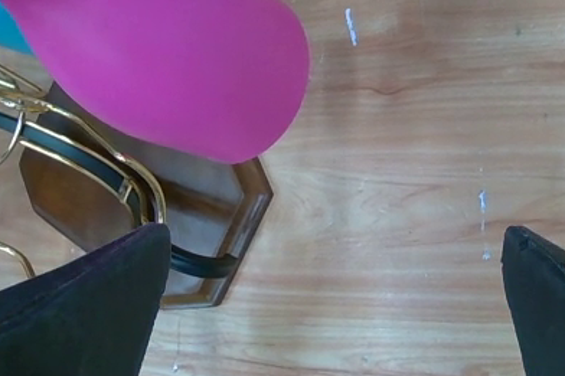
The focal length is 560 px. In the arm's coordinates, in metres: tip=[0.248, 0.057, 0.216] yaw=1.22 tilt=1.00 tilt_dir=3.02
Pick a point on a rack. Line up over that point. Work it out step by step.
Rack: at (88, 170)
Where the gripper would land: (457, 228)
Error right in the image ≈ -0.263 m
Error up in the image ≈ 0.038 m
Image right, in the arm's axes = (cos(yaw), sin(yaw)) = (cos(1.22), sin(1.22)) = (0.344, 0.939)
Image up, in the arm's axes = (-sin(yaw), cos(yaw)) = (-0.939, 0.344)
Move = error right × image right + error up × image up = -0.263 × (0.344, 0.939) + 0.038 × (-0.939, 0.344) = (-0.126, -0.234) m
Goal = tip + move = (0.248, 0.057) + (-0.126, -0.234) = (0.122, -0.177) m
Length of the move = √((-0.126)² + (-0.234)²) = 0.266 m
Lined up to begin with (within 0.02 m)? 0.266 ≥ 0.02, so no
